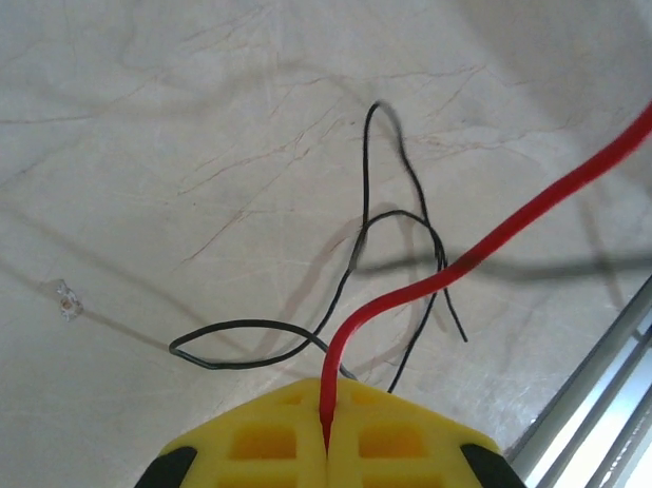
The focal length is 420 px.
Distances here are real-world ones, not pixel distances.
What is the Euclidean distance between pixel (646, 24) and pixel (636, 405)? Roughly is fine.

23 cm.

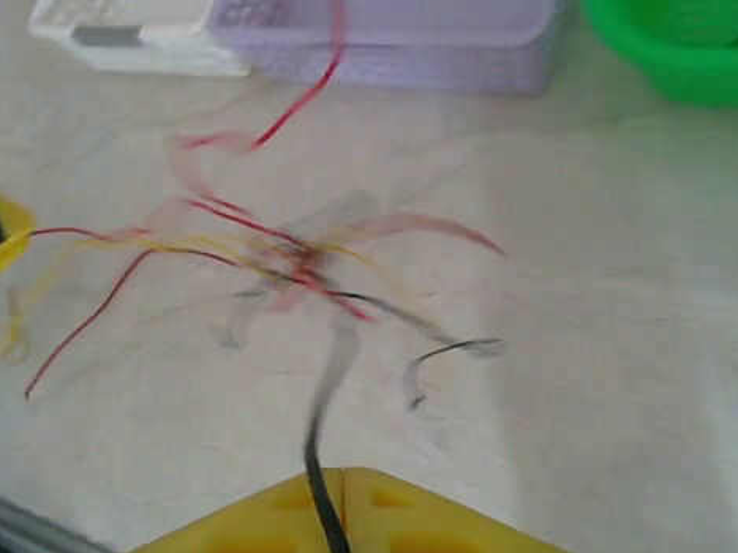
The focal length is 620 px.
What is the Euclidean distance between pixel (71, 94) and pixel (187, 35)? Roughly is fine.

23 cm.

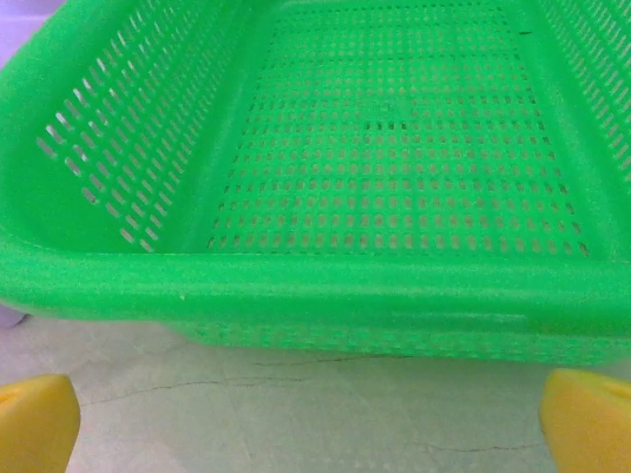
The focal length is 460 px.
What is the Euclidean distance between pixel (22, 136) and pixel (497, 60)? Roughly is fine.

27 cm.

